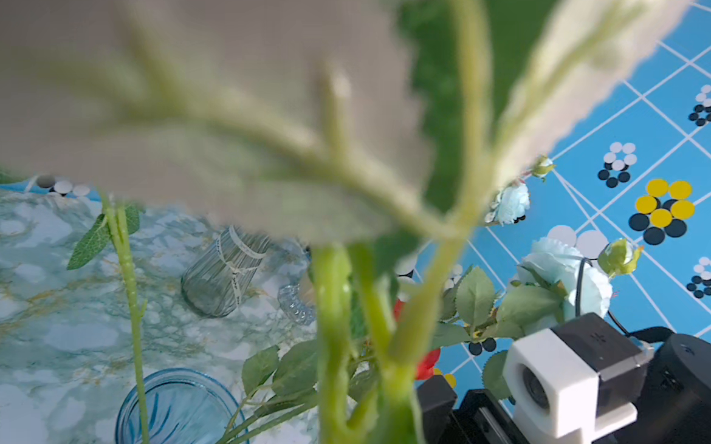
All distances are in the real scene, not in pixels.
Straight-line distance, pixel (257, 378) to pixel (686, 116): 30.3 inches.
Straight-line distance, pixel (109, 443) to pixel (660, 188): 34.5 inches.
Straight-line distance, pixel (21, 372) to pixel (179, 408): 10.0 inches.
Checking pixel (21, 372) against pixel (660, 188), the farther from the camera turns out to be pixel (660, 188).
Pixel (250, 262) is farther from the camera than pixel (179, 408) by 12.3 inches.
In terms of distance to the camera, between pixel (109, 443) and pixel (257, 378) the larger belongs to pixel (109, 443).
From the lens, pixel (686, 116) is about 28.0 inches away.
